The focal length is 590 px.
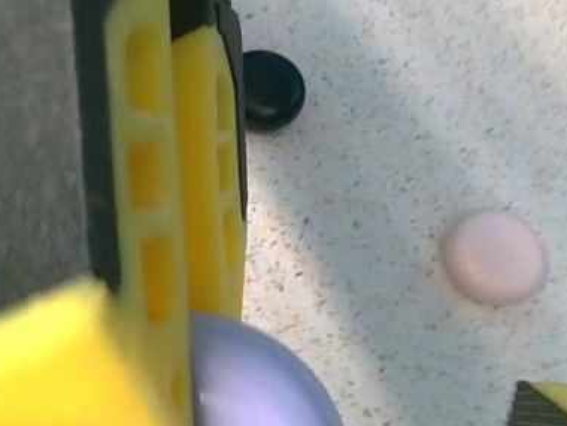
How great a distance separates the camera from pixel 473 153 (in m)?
0.342

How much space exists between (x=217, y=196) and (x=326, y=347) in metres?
0.197

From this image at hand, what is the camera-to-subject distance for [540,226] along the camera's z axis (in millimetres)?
330

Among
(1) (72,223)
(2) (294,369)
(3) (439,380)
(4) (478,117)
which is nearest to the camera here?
(1) (72,223)

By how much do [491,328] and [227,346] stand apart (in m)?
0.251

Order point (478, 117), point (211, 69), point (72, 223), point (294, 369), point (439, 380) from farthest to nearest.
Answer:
1. point (478, 117)
2. point (439, 380)
3. point (211, 69)
4. point (294, 369)
5. point (72, 223)

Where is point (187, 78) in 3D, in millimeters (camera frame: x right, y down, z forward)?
(-17, -24, 101)

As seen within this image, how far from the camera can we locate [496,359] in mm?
296

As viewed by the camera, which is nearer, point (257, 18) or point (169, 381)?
point (169, 381)

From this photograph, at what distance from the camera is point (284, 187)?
312 mm

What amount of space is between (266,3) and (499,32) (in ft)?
0.499

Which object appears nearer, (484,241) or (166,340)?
(166,340)

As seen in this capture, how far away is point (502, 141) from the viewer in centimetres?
34.8

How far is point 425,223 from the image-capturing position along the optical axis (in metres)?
0.319

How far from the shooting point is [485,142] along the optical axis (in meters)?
0.346

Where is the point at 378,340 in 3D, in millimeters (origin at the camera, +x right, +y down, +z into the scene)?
(46, 61, 289)

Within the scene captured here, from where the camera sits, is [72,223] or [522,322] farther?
[522,322]

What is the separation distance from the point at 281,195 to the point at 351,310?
69mm

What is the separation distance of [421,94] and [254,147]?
0.357 ft

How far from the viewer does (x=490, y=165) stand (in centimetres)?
34.0

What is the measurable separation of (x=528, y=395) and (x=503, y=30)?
1.121 ft

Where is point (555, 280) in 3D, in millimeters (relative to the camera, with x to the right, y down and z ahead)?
(144, 35, 318)

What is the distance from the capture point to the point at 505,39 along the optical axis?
0.380 metres
